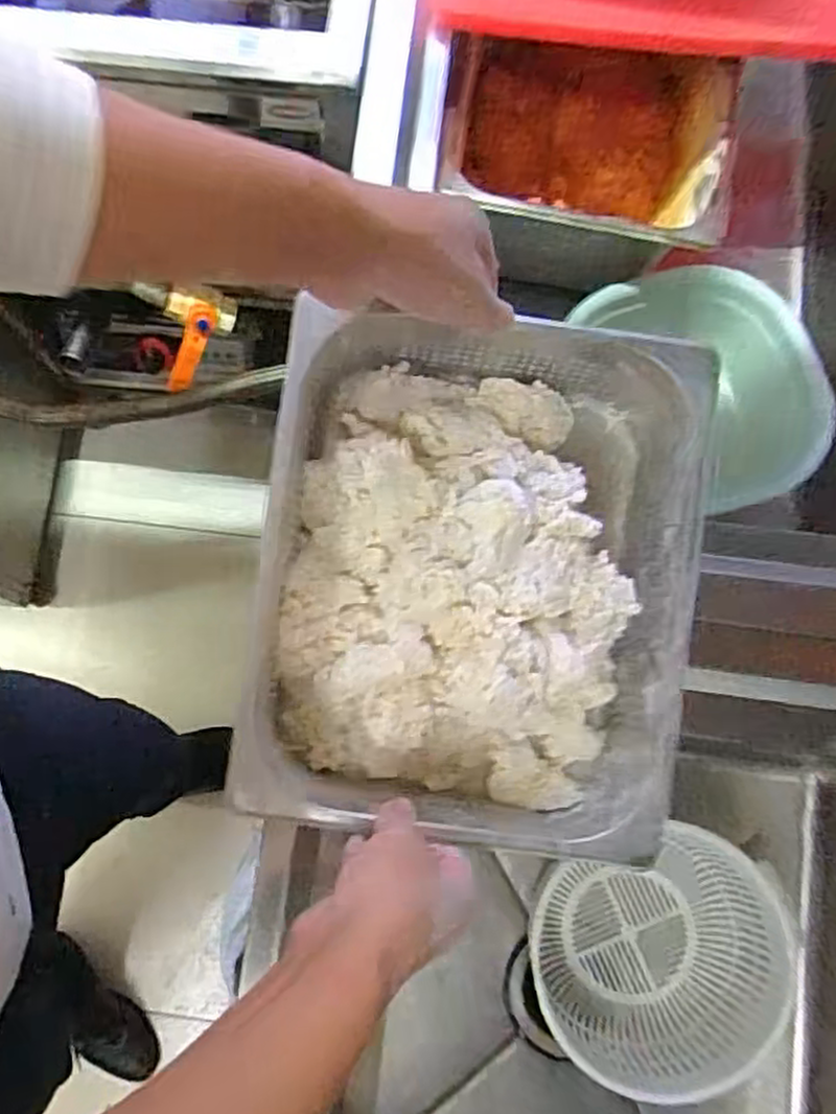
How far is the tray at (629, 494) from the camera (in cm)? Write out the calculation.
Edge pixels: (528, 319), (463, 846)
Real size ≈ 33.8 cm
Apparent size = sqrt((528 - 463)^2 + (846 - 319)^2) = 531 px
Focal length ≈ 760 px
Distance = focal length * real size / apparent size = 760 * 33.8 / 531 = 48.4 cm
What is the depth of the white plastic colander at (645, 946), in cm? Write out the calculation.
Edge pixels: (668, 820), (668, 1106)
Real size ≈ 23.9 cm
Apparent size = 1106 - 820 = 286 px
Distance = focal length * real size / apparent size = 760 * 23.9 / 286 = 63.5 cm
